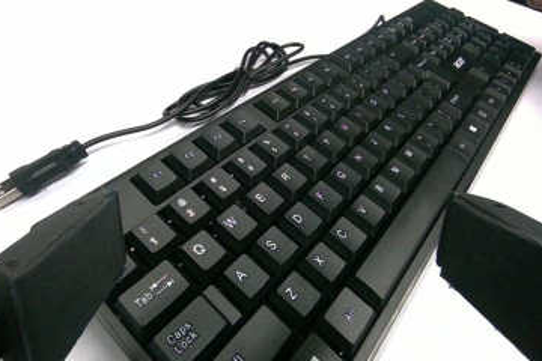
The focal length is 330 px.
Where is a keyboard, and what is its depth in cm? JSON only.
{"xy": [280, 209], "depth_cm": 15.2}
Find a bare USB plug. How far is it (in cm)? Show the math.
Position in the image: (29, 179)
Edges: (31, 165), (43, 187)
Apparent span = sqrt((43 - 31)**2 + (187 - 165)**2) = 25 px
Physical span ~ 1.2 cm
Distance = focal length * physical span / apparent span = 330 * 1.2 / 25 = 15.8 cm
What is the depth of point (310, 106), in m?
0.199
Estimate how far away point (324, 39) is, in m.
0.294
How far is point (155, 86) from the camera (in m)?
0.221
